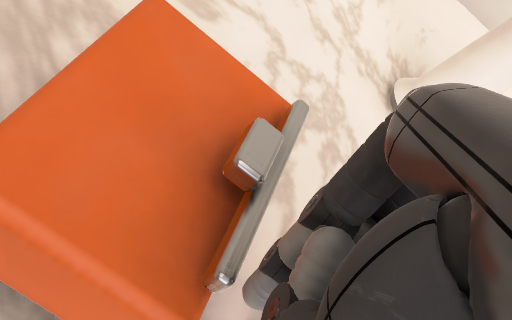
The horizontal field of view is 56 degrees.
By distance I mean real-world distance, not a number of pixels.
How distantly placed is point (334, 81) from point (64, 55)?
223 mm

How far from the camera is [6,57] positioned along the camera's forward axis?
24.9cm

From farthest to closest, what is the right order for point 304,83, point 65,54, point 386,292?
1. point 304,83
2. point 65,54
3. point 386,292

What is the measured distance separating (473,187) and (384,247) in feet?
0.05

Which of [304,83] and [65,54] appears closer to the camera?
[65,54]

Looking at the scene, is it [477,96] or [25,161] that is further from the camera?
[25,161]

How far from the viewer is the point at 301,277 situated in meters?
0.12

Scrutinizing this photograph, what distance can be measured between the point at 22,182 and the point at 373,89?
0.35 m

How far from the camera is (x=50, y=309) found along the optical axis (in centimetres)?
17.3

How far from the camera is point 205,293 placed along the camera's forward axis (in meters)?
0.16

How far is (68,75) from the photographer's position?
174mm

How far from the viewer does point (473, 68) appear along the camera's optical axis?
393mm

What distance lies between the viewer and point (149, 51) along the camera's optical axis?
0.661 feet

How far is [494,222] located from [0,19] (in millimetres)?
268

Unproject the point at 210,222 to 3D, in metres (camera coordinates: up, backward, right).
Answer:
(-0.023, -0.178, -0.017)

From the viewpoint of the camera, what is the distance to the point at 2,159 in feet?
0.48

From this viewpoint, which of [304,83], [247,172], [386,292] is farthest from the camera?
[304,83]

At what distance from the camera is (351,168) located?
0.408ft

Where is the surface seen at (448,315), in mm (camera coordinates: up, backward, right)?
(-23, -71, 28)

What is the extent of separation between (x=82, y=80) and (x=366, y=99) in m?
0.30

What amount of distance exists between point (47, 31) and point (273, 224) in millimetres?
170

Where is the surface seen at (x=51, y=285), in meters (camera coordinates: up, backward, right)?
(-0.041, -0.158, -0.067)

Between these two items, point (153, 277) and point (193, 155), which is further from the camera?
point (193, 155)
